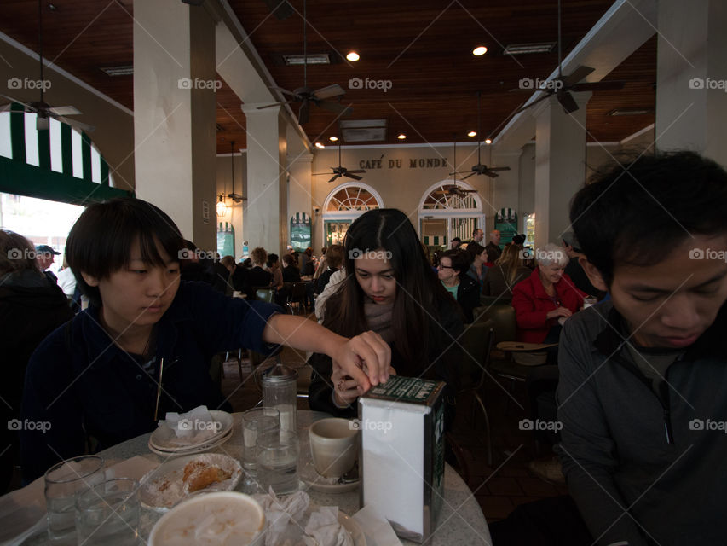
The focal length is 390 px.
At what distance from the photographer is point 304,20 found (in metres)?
5.14

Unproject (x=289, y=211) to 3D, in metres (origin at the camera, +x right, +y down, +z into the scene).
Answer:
(-2.45, -2.03, 12.61)

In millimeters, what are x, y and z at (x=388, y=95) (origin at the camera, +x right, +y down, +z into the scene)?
(524, -3820, 8353)

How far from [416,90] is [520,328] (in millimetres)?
6448

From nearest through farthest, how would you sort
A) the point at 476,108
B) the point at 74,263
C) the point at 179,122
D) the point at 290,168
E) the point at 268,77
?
1. the point at 74,263
2. the point at 179,122
3. the point at 268,77
4. the point at 476,108
5. the point at 290,168

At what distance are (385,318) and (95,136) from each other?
9.03m

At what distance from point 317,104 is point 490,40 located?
3.07m

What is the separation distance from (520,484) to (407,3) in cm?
569

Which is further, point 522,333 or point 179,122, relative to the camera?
point 179,122

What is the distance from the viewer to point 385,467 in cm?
72

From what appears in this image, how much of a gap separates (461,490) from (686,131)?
473 centimetres

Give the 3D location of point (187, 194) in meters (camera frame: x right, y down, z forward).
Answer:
(-1.90, -0.84, 4.12)

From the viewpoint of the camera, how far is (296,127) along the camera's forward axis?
979cm

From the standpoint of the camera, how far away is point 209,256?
416 centimetres

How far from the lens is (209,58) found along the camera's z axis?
176 inches

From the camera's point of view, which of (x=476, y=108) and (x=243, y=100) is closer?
(x=243, y=100)

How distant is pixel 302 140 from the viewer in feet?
35.5

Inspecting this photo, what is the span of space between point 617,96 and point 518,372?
8.59 metres

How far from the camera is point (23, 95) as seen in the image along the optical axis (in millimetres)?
6335

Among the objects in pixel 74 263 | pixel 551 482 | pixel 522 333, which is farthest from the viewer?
pixel 522 333

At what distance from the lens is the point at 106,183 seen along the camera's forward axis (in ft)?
27.7

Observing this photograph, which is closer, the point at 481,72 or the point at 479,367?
the point at 479,367

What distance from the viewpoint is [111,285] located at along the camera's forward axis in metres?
1.14
